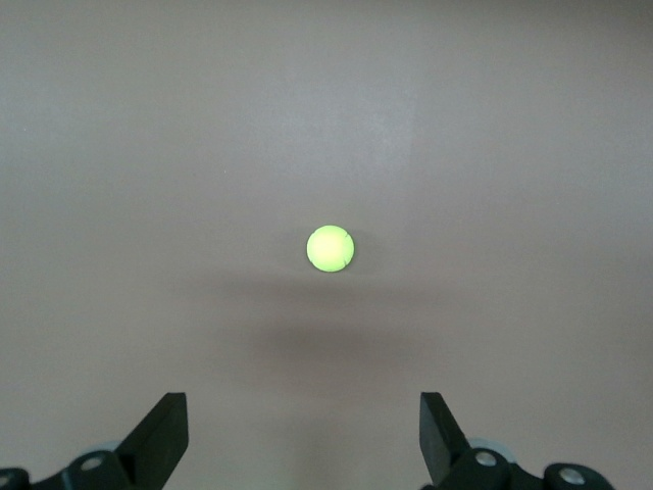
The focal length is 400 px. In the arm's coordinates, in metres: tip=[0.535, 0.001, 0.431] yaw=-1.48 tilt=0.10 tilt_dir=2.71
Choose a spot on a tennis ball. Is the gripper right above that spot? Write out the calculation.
Tennis ball: pixel (331, 248)
Going straight down, the gripper lands at: (335, 247)
Error right in the image ≈ -0.006 m
Error up in the image ≈ -0.001 m
Image right, in the arm's axes = (cos(yaw), sin(yaw)) = (cos(-1.48), sin(-1.48)) = (0.091, -0.996)
Image up, in the arm's axes = (-sin(yaw), cos(yaw)) = (0.996, 0.091)
Move = error right · image right + error up · image up = -0.006 · (0.091, -0.996) + (-0.001) · (0.996, 0.091) = (-0.002, 0.006) m
Goal = tip + move = (0.535, 0.001) + (-0.002, 0.006) = (0.533, 0.007) m
Length of the move = √((-0.002)² + 0.006²) = 0.006 m
Lined up (within 0.02 m)? 0.006 < 0.02, so yes
